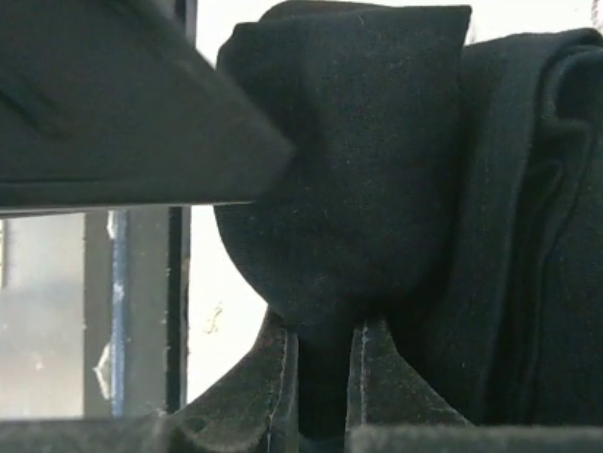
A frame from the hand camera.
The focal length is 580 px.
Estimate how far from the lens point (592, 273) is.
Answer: 10.7 cm.
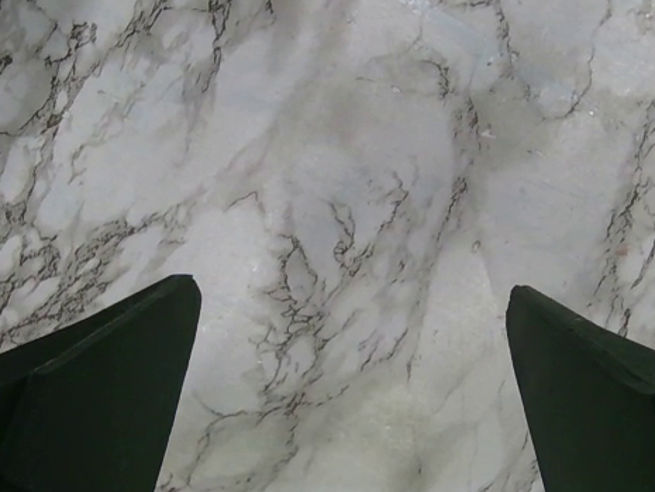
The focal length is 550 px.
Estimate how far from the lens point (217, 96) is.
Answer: 25.2 cm.
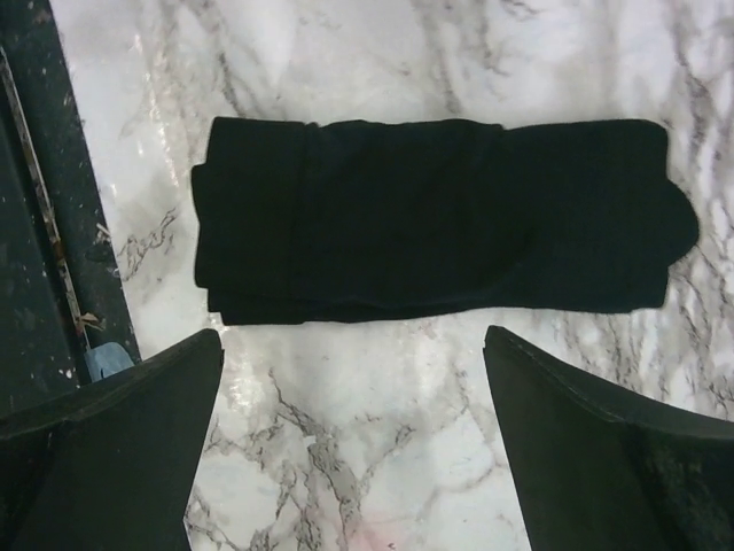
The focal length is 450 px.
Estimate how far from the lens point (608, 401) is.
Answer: 8.3 cm.
